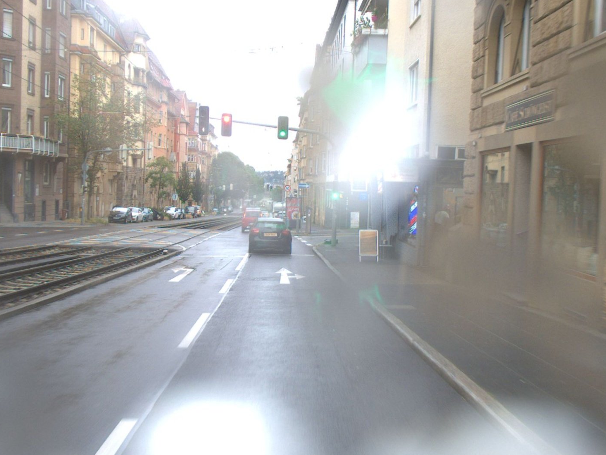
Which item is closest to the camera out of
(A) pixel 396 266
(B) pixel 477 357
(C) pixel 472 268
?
(B) pixel 477 357

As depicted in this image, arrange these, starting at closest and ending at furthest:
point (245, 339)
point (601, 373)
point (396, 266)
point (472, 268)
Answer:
point (601, 373), point (245, 339), point (472, 268), point (396, 266)

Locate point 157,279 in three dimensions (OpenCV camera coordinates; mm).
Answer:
(-3510, 1199, 16811)

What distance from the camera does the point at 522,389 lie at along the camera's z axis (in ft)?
20.1

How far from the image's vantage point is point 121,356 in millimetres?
7801

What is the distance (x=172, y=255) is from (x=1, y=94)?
29.5 meters

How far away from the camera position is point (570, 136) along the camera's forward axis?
1071 centimetres

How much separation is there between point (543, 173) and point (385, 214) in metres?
17.5

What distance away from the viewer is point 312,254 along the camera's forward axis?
95.1 feet

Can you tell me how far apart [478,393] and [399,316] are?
14.8 feet

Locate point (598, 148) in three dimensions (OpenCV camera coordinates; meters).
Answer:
(4.73, -1.20, 11.18)

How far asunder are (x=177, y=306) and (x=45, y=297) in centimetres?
334

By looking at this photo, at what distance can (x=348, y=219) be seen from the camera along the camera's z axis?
1939 inches

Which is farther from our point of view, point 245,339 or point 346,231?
point 346,231

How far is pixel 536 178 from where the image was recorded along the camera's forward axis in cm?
1196

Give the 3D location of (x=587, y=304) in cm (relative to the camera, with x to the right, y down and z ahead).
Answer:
(403, 104, 992)

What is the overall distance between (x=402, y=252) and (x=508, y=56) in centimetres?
1178

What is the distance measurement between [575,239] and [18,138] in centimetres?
4422

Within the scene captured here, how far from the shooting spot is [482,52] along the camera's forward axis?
15669 millimetres

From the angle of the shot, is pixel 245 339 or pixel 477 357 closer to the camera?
pixel 477 357

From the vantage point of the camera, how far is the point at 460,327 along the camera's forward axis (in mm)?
9504

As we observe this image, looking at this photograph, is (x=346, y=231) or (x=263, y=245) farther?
(x=346, y=231)

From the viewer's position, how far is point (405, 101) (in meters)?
25.0
